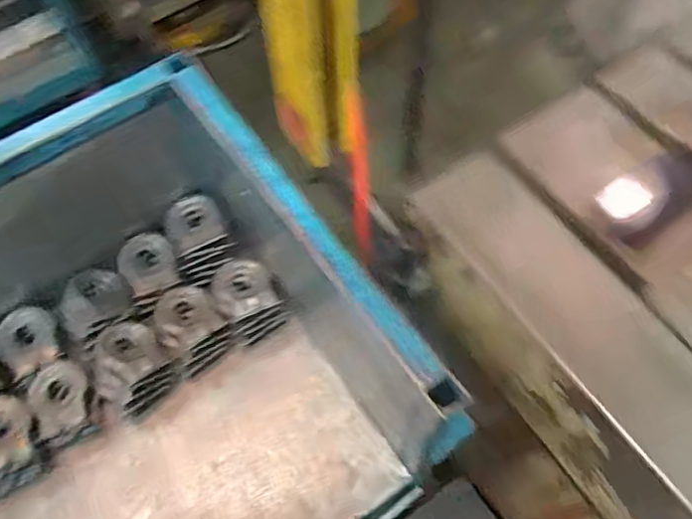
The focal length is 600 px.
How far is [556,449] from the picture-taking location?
0.701 metres

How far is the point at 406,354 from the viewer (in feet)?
2.137

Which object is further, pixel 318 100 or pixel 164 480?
pixel 164 480

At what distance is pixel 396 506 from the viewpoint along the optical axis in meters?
0.923

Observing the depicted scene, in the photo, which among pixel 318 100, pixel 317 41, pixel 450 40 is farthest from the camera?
pixel 450 40

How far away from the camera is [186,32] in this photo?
1.974 meters

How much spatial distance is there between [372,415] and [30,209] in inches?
25.66

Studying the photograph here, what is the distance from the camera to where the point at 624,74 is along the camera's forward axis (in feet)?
2.581

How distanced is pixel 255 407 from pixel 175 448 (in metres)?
0.138

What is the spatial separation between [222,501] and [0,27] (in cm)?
144.7

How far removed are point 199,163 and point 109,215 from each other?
6.97 inches

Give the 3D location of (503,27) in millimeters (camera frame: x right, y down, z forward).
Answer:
(565, -832, 2168)

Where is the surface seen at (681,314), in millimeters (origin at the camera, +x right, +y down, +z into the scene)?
(321, 53, 578)

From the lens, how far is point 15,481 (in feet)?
2.886

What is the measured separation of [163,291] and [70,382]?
0.200 metres

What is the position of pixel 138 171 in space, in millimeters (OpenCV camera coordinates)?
(-354, -150, 1033)

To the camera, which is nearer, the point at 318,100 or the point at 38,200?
the point at 318,100

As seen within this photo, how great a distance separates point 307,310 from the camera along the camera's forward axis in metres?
1.022

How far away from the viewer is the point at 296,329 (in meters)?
1.020

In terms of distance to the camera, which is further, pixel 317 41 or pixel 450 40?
pixel 450 40

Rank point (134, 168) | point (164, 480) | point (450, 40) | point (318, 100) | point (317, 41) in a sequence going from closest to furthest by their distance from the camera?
point (317, 41) < point (318, 100) < point (164, 480) < point (134, 168) < point (450, 40)

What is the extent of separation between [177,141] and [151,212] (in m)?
0.140

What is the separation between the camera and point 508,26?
2168 millimetres
